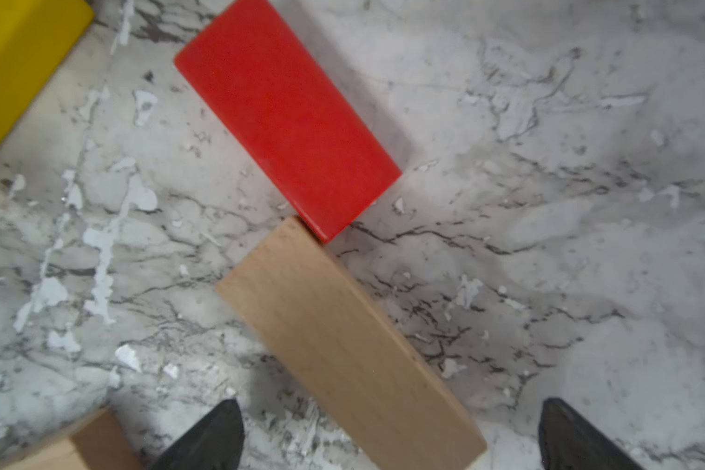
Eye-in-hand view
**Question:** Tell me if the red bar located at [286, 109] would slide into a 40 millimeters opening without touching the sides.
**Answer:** Yes

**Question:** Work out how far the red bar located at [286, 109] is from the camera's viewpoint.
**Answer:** 84 millimeters

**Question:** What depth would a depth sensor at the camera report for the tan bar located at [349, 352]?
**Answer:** 89 millimeters

